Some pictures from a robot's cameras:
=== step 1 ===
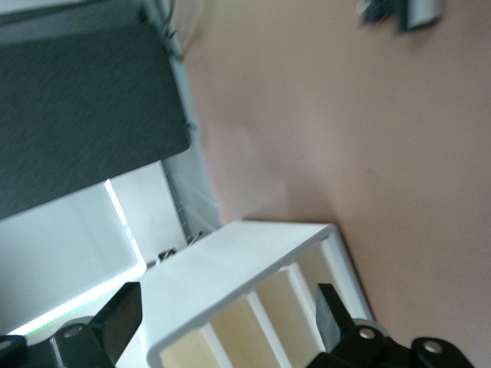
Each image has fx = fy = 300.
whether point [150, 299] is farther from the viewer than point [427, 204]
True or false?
true
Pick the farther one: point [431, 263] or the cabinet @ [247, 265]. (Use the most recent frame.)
cabinet @ [247, 265]
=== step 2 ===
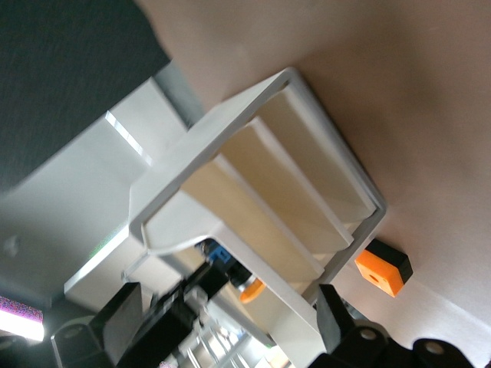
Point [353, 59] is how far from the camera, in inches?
12.3
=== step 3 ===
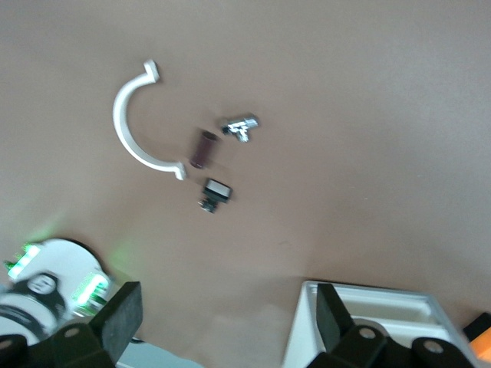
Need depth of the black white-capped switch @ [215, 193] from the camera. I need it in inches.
21.2
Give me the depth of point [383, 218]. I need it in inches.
22.3
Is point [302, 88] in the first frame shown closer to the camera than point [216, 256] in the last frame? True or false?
true
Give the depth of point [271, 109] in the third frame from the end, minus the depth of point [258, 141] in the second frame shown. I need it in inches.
2.4
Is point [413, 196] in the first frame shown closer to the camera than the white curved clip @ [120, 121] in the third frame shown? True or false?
true
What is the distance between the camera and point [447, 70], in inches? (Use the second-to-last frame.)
9.7
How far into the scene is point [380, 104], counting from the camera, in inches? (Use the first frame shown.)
11.9
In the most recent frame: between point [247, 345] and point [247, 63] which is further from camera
point [247, 345]
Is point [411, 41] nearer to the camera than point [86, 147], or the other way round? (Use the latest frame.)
point [411, 41]
